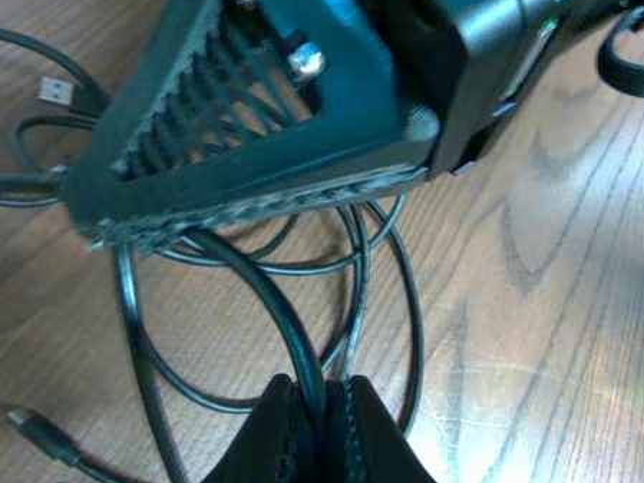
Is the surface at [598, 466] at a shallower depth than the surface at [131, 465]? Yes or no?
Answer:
no
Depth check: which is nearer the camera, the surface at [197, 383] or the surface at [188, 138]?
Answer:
the surface at [188, 138]
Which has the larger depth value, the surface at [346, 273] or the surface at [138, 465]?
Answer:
the surface at [346, 273]
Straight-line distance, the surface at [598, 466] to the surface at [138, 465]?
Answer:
10.1 in
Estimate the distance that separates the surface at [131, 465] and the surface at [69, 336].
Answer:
2.5 in
